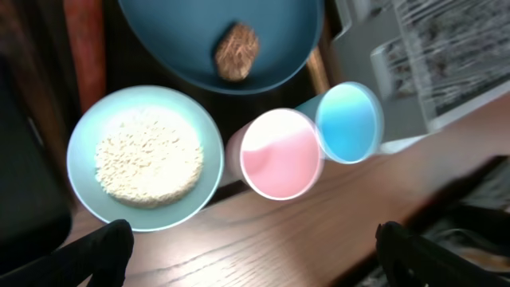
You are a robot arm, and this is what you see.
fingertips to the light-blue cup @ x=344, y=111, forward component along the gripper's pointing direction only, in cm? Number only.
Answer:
21.6
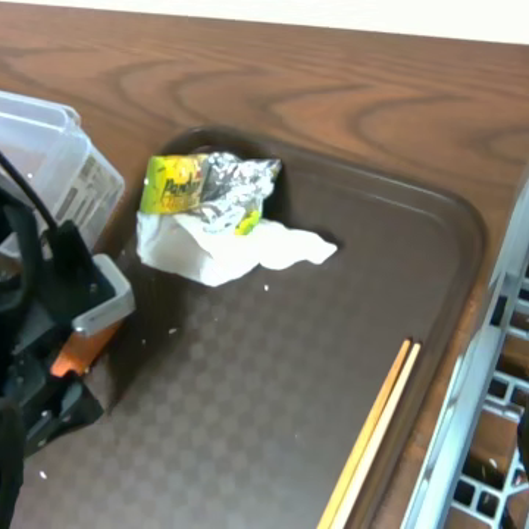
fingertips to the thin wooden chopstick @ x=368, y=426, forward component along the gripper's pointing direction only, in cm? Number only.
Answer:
17.3
